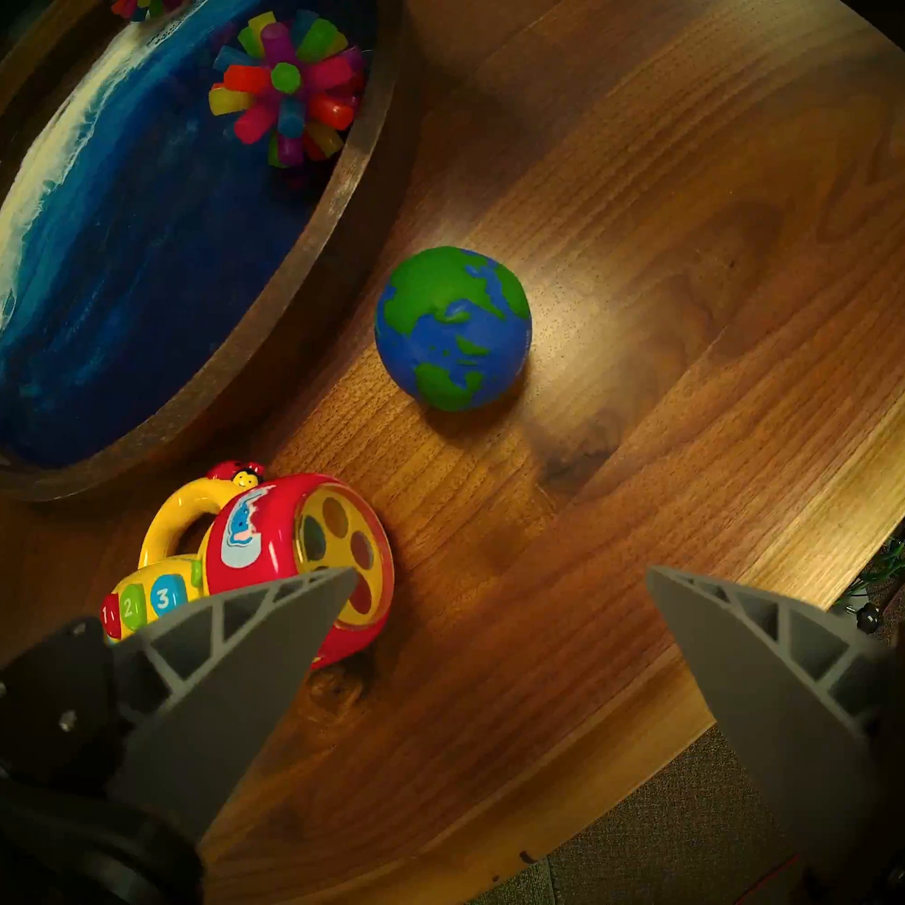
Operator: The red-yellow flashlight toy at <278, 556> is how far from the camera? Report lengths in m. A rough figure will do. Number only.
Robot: 0.14
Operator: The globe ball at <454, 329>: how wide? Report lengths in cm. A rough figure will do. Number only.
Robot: 6
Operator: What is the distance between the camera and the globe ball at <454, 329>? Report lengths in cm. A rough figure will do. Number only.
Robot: 15
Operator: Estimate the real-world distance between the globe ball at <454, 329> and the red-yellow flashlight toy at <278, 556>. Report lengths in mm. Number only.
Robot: 97
